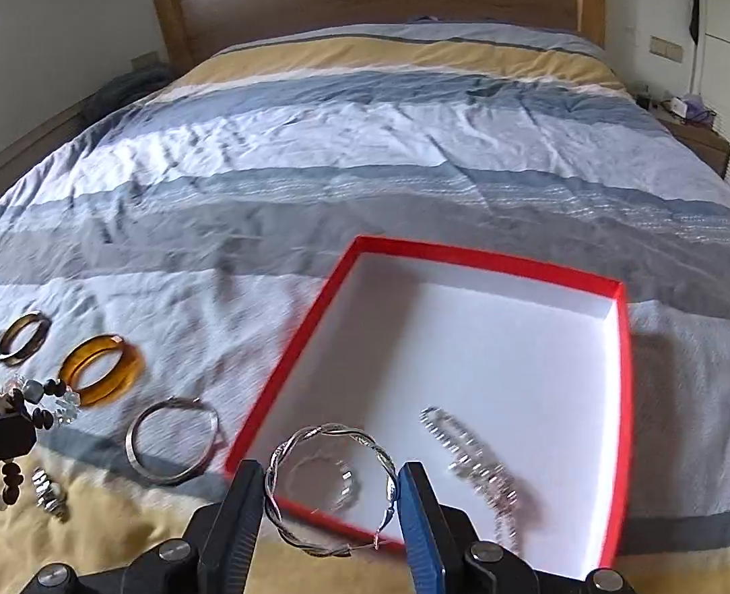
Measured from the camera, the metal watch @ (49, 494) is 8.2 inches away.
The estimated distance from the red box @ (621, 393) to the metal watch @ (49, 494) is 15.3 inches.
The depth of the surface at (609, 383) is 9.5 inches.
